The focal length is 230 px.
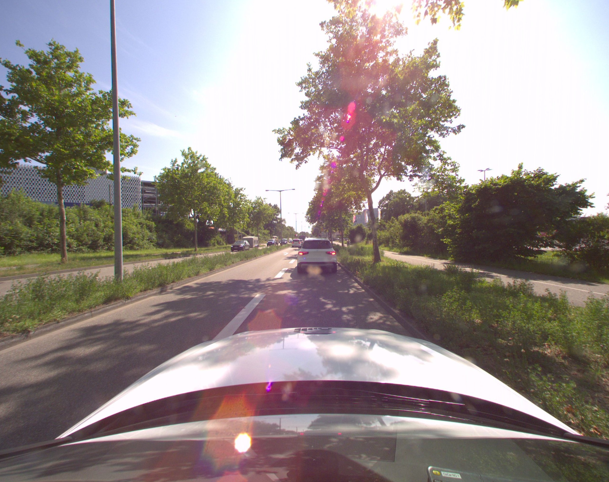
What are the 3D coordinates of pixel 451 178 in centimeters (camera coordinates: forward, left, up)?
(1277, -822, 344)

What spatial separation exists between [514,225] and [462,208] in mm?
2858

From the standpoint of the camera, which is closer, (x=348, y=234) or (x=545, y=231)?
(x=545, y=231)

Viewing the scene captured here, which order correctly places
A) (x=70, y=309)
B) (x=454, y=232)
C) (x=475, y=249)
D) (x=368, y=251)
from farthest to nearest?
(x=368, y=251)
(x=454, y=232)
(x=475, y=249)
(x=70, y=309)

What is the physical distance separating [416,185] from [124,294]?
49.4ft

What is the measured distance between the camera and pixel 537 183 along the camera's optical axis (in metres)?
11.1

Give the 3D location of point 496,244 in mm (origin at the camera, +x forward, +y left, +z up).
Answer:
(12608, -10622, -212)

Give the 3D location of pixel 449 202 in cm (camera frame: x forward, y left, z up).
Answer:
(1486, -944, 247)

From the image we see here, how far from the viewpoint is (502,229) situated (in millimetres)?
12939

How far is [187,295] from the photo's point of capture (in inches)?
257

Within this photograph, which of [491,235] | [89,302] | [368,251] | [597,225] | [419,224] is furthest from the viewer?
[419,224]

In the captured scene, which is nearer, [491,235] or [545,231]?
[491,235]

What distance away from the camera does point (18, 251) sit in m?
20.1

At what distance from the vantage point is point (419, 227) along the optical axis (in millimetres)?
21868

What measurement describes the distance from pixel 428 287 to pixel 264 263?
36.5ft

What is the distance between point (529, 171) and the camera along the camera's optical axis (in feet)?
41.1

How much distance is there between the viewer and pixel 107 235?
2893 centimetres

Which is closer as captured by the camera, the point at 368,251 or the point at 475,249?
the point at 475,249

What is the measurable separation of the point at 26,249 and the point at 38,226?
2.53 m

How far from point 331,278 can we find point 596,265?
34.2ft

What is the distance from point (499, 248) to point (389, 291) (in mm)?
10691

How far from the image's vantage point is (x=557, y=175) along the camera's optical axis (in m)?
11.2

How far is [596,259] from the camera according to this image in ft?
28.6
